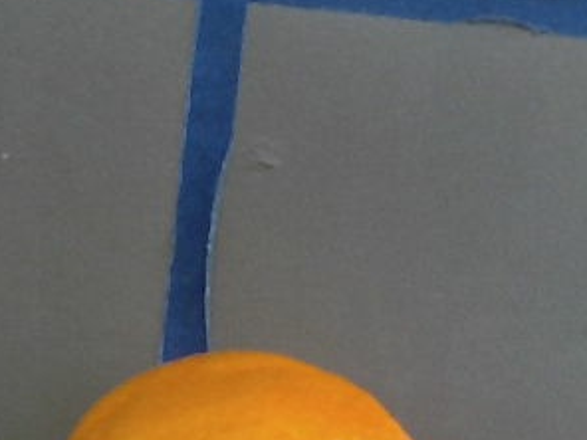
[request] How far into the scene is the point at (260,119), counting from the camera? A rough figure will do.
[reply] 0.18 m
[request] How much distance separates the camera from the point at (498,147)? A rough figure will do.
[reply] 0.19 m
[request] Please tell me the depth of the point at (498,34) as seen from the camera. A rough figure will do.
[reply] 0.19 m
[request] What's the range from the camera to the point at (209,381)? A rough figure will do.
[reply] 0.15 m
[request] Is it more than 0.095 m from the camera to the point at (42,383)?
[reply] yes
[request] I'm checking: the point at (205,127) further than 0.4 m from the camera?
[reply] no
